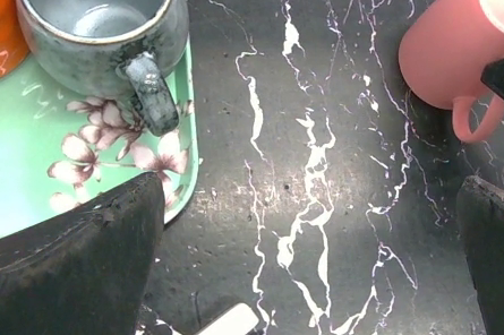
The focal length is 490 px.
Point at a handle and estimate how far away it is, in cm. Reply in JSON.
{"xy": [154, 104], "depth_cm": 26.6}
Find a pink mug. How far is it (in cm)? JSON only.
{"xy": [490, 17], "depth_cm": 30.7}
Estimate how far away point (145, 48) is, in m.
0.272
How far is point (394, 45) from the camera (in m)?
0.405
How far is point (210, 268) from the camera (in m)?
0.322
